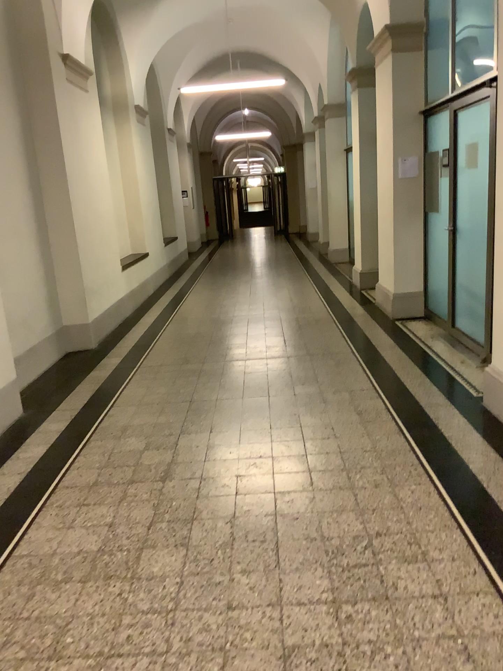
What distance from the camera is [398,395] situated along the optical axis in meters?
4.05

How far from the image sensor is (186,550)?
2463mm

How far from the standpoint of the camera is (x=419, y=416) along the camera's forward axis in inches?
145

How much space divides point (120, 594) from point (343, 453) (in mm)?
1517

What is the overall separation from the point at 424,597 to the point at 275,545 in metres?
0.66

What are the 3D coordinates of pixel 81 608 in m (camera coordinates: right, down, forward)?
(-0.65, 1.08, 2.16)

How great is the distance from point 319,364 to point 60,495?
2.55 m

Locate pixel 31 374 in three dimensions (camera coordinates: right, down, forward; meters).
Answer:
(-1.82, 0.39, 4.63)

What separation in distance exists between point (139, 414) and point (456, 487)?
2.26 meters

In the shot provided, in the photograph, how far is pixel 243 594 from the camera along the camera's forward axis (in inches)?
85.0

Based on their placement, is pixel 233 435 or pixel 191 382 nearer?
pixel 233 435

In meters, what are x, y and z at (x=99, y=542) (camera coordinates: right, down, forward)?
(-0.69, 0.99, 2.57)

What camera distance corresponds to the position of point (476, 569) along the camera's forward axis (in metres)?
2.21

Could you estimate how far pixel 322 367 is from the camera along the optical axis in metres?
4.80

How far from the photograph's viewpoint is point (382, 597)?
2094 mm

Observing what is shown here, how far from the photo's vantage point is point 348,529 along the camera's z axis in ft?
8.26

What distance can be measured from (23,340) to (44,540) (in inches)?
103

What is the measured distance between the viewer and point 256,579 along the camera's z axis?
2240 millimetres

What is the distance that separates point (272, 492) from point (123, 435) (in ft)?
4.24
